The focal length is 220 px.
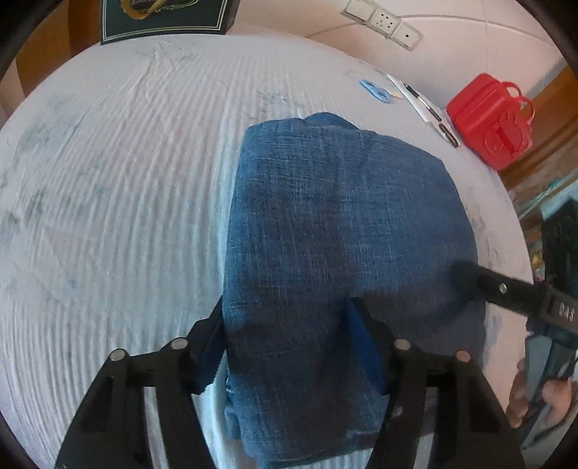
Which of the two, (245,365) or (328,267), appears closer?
(245,365)

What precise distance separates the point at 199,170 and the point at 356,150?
12.2 cm

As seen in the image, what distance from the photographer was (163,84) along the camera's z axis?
0.186 m

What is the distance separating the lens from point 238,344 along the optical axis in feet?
0.307

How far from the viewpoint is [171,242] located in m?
0.137

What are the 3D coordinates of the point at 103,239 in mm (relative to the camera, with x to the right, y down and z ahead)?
(-134, -1, 119)

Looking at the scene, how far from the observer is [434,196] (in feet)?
0.483

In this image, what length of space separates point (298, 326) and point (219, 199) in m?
0.109

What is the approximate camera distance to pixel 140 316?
0.113 m

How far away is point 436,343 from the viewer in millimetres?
114

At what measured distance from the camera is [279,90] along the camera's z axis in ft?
0.773

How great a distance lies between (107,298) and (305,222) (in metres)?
0.140

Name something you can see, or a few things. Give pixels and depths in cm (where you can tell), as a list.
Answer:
- bedsheet [108, 217]: 12.5 cm
- jeans [340, 260]: 11.9 cm
- red case [488, 119]

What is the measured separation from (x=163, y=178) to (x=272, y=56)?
29.8 cm

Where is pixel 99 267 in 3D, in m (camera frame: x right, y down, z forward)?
(-0.132, 0.019, 0.112)

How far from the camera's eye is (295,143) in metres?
0.136

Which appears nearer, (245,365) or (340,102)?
(245,365)

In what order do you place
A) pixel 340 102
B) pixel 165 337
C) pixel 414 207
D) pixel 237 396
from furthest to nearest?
1. pixel 340 102
2. pixel 414 207
3. pixel 165 337
4. pixel 237 396
